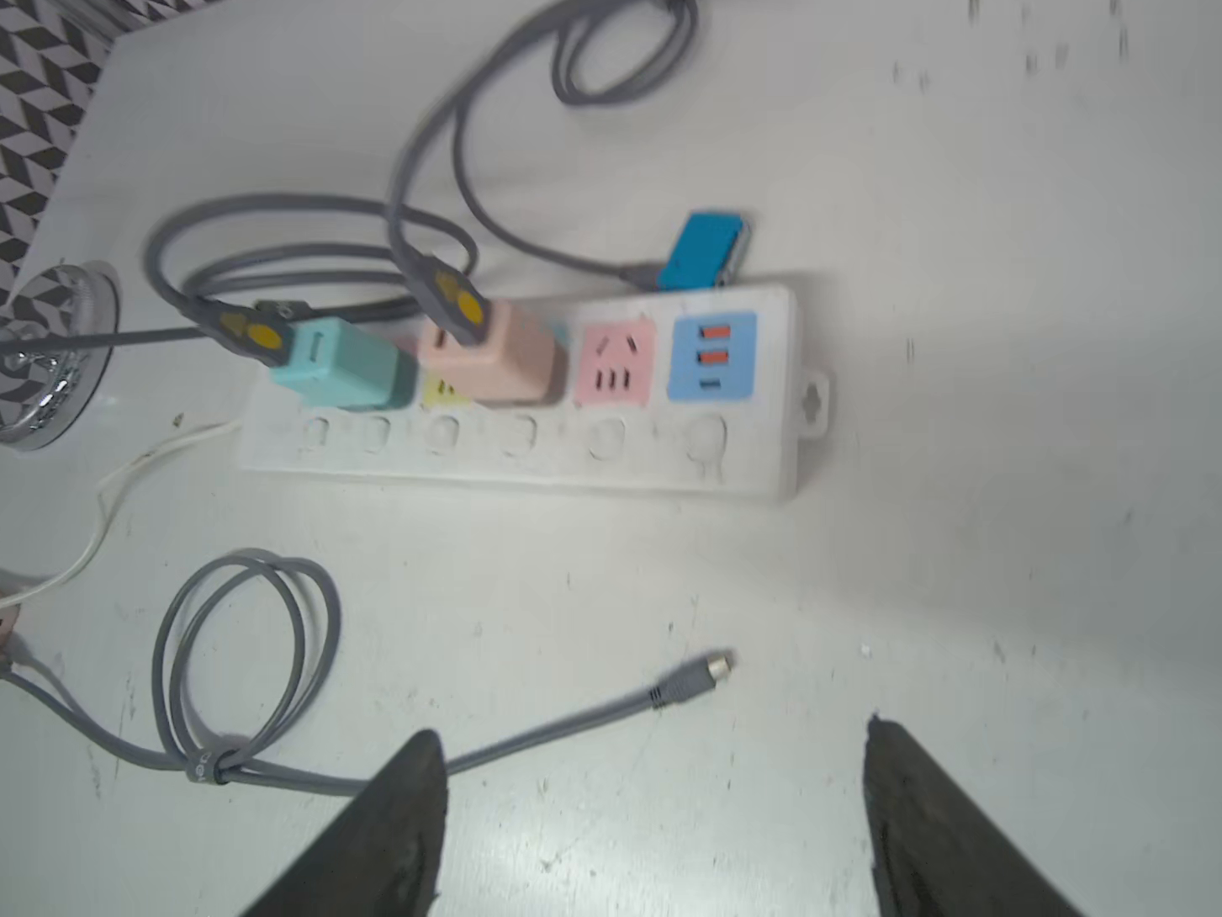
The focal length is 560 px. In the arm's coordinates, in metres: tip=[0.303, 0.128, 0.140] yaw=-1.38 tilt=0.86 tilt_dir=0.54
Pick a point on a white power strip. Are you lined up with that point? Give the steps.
White power strip: pixel (522, 468)
Spot straight below the gripper: (763, 691)
Offset right in the picture ≈ -0.091 m
Offset up in the picture ≈ 0.083 m
Picture right, in the arm's axes = (cos(yaw), sin(yaw)) = (cos(-1.38), sin(-1.38)) = (0.190, -0.982)
Picture up, in the arm's axes = (-sin(yaw), cos(yaw)) = (0.982, 0.190)
Move = offset right · picture right + offset up · picture up = -0.091 · (0.190, -0.982) + 0.083 · (0.982, 0.190) = (0.064, 0.105) m
New position = tip + move = (0.303, 0.128) + (0.064, 0.105) = (0.367, 0.233) m
Distance to move = √(0.064² + 0.105²) = 0.123 m
Lined up (within 0.02 m)? 0.123 ≥ 0.02, so no
